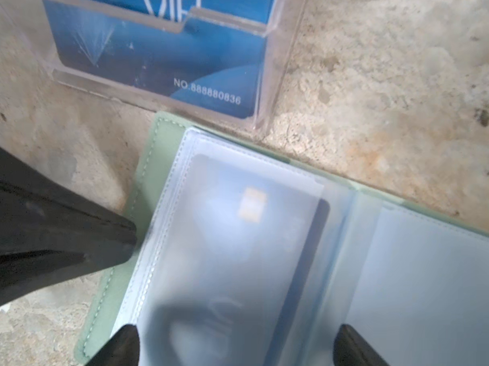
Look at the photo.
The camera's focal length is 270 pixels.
(1) The still-sleeved credit card at (235, 244) closer than 0.6 inches to the fingertips?
(a) Yes
(b) No
Solution: b
